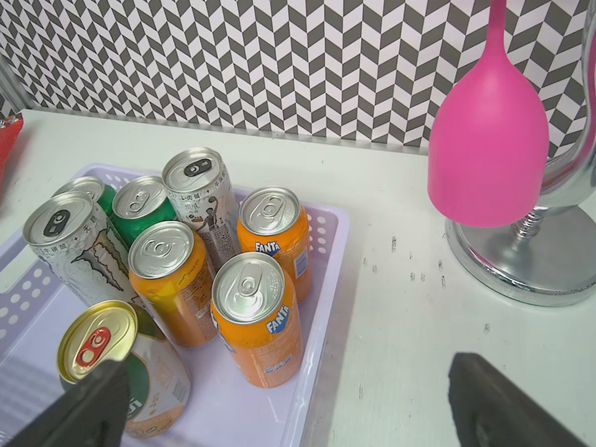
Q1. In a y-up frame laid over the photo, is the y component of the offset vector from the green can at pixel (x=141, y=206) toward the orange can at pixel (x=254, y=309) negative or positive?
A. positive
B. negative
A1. B.

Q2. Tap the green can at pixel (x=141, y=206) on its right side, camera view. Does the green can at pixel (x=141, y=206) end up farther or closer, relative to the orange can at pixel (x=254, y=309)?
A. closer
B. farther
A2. B.

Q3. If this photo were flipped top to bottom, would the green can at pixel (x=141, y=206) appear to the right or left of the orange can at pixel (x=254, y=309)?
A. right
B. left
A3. B.

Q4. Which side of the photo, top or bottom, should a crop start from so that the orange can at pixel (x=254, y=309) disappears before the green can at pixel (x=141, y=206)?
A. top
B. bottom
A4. B.

